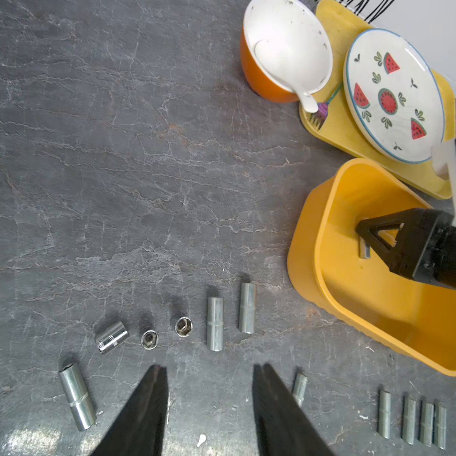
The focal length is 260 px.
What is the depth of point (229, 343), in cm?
26.7
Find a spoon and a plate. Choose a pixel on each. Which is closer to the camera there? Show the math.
Spoon: at (270, 56), depth ≈ 32.7 cm
Plate: at (392, 91), depth ≈ 40.5 cm
Comparison: 32.7 < 40.5
Answer: spoon
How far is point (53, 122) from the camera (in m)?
0.245
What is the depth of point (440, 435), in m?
0.339
